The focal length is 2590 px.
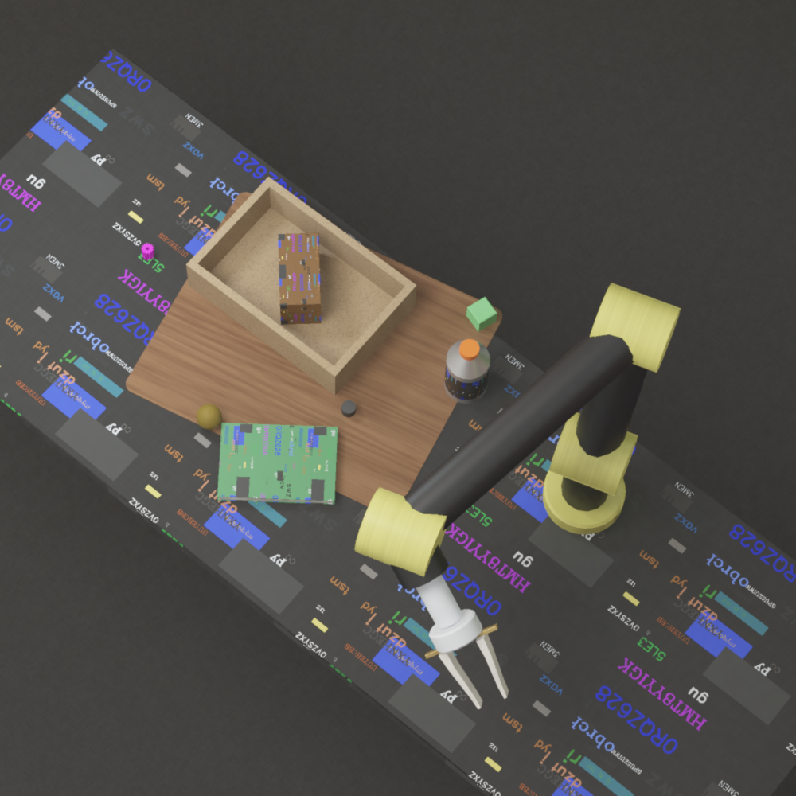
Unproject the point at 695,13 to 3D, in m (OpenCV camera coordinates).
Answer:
(0.611, -0.791, 5.326)

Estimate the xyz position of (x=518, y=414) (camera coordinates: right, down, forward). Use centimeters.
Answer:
(16.6, 2.3, 357.2)

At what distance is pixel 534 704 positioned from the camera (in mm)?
3853

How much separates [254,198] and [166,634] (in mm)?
1043

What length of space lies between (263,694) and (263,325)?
3.217 feet

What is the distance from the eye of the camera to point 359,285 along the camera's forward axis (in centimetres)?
411.1

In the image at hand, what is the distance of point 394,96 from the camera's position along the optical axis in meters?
5.235

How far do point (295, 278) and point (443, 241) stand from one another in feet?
3.650

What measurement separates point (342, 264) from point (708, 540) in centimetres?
72.7

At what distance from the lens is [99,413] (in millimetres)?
4020

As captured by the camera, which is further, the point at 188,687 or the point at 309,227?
the point at 188,687

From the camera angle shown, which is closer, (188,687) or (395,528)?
(395,528)

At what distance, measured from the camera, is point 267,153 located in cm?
517.8

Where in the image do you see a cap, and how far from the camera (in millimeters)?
(349, 408), 4013 millimeters

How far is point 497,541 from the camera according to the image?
155.57 inches

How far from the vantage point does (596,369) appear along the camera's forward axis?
3.584 metres

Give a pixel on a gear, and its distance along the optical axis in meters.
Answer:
(147, 251), 4.104 meters

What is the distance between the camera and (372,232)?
511.4 cm

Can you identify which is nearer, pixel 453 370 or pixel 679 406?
pixel 453 370
